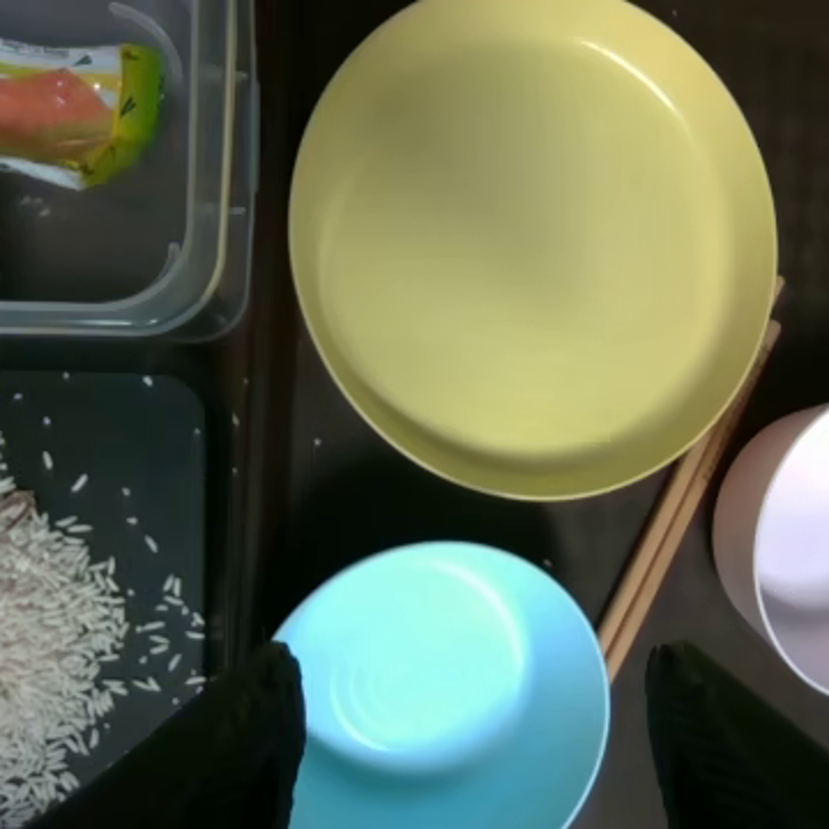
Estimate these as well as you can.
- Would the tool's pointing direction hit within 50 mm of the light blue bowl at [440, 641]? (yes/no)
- No.
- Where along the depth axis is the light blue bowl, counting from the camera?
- 280 mm.
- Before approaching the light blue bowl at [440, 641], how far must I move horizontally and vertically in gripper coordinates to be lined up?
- Left 10 mm / down 127 mm.
